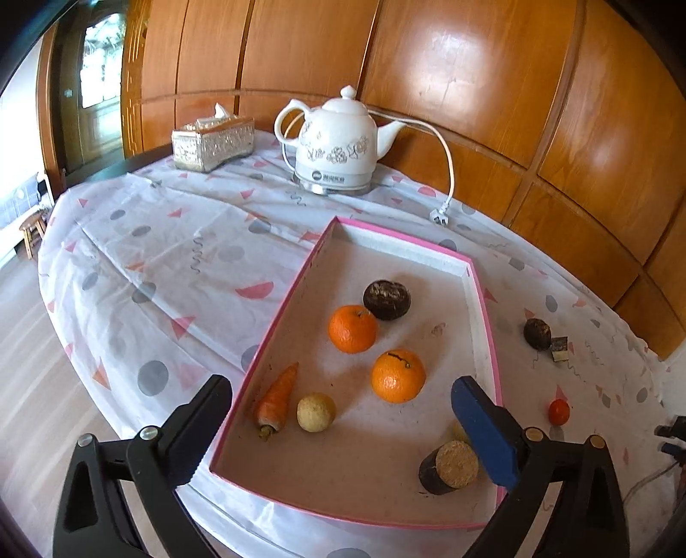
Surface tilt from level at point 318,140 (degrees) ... 74
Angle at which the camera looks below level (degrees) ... 41
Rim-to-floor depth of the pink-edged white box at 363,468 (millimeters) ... 25
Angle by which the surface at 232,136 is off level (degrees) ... 88
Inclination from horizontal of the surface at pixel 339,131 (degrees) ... 63
